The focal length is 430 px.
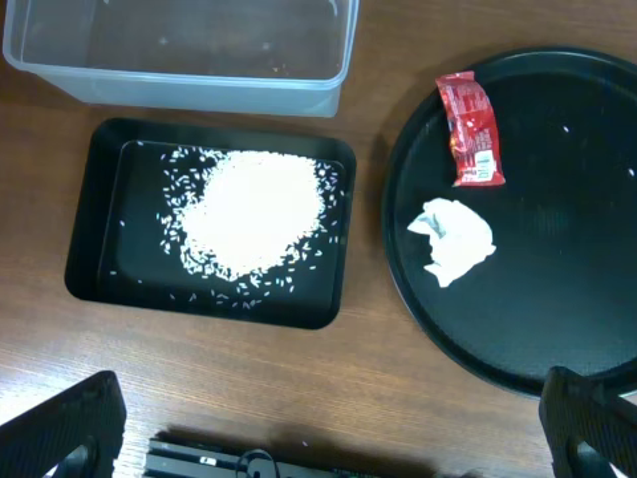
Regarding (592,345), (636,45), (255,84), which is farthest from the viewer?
(636,45)

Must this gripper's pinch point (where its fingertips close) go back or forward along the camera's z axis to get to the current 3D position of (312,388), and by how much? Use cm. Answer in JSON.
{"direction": "forward", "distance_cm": 33.7}

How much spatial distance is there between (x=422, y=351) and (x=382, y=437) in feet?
0.30

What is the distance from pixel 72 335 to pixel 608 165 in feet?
1.94

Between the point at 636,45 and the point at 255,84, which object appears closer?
the point at 255,84

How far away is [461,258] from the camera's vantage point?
0.42 m

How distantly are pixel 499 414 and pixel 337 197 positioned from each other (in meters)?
0.27

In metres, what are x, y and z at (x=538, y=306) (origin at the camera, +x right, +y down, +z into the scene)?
(0.223, 0.068, 0.427)

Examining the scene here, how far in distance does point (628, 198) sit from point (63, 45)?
61.5 centimetres

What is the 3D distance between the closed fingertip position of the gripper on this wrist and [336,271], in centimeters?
34.9

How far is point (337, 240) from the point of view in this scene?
0.45 metres

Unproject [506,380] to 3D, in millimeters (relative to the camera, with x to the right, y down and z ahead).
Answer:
(186, 140, 417)

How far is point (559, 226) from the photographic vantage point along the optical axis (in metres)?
0.44

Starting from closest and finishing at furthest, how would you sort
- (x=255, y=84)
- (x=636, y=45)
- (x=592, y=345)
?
(x=255, y=84) < (x=592, y=345) < (x=636, y=45)

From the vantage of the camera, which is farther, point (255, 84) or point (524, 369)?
point (524, 369)

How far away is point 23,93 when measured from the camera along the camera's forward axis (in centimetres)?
50.0

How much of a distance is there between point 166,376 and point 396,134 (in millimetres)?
348

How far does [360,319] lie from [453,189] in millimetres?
167

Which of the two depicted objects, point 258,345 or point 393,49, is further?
point 393,49

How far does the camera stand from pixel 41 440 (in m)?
0.07

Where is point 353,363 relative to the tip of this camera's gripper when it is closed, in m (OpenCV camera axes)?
(0.033, 0.091, 0.337)

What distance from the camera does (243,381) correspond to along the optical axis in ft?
1.43

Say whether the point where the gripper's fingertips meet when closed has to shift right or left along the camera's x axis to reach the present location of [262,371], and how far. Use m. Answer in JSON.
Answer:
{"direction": "left", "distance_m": 0.059}

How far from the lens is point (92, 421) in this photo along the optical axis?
85 mm

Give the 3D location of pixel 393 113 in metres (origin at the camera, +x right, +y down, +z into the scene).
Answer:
(0.082, -0.137, 0.468)

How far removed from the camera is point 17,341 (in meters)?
0.46

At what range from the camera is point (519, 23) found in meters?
0.47
